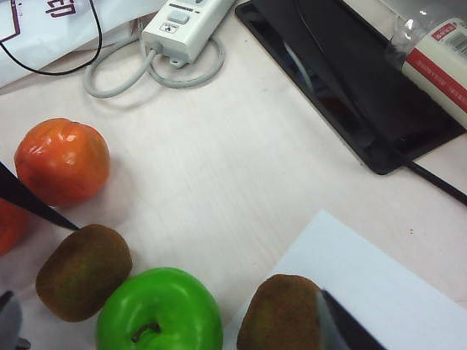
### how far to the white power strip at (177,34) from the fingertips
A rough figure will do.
About 13 in

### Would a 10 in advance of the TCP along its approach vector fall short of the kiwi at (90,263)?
Nope

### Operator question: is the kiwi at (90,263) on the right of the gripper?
Nope

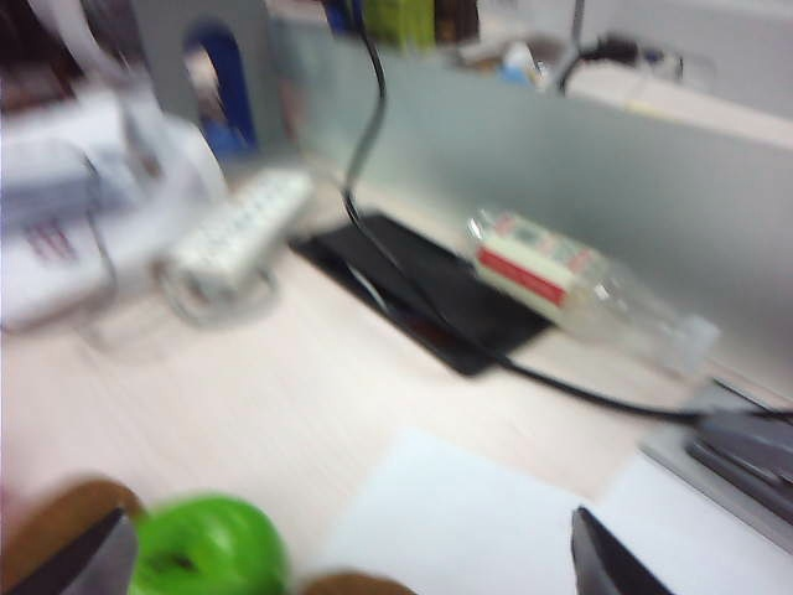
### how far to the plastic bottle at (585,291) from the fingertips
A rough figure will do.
About 14 in

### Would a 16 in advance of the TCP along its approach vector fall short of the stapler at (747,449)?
Nope

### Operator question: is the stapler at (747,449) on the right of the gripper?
Yep

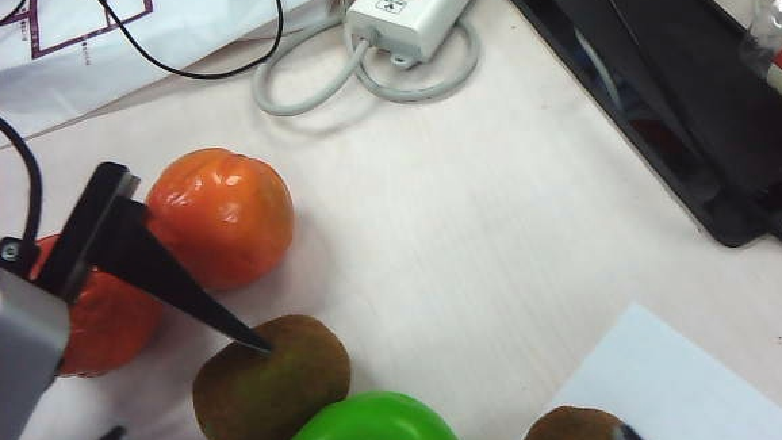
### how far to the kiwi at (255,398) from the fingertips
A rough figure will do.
About 8 in

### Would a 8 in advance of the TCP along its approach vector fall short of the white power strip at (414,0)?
Yep

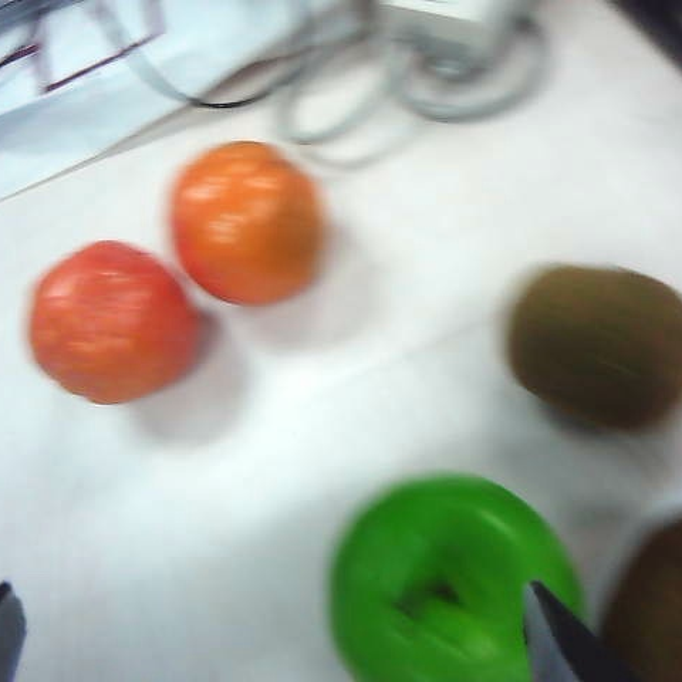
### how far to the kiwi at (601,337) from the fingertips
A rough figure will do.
About 7 in

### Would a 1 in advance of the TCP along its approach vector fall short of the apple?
Yep

